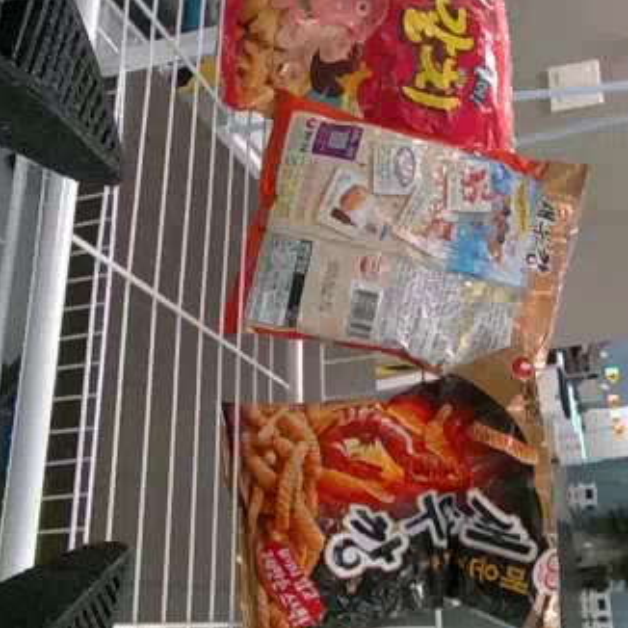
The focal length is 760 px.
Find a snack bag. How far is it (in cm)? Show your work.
Location: (328, 26)
Endpoints: (225, 4), (507, 49)
Span in pixels = √((507 − 225)² + (49 − 4)²) = 286 px
True span ≈ 20.5 cm
Distance from the camera = focal length × true span / span in pixels = 760 × 20.5 / 286 = 54.5 cm
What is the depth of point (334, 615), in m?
0.417
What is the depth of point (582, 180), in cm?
51.2
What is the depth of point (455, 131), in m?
0.544
